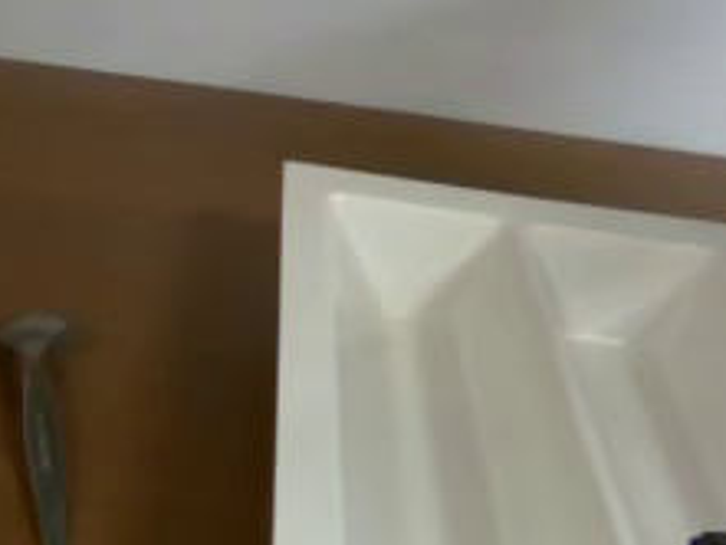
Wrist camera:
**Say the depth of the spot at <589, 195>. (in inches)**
22.8

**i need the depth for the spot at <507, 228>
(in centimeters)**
43.1

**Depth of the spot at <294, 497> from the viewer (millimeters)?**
270

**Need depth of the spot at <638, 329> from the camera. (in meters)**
0.456

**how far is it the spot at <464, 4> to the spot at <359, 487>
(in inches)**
13.0

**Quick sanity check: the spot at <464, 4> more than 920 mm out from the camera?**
No.

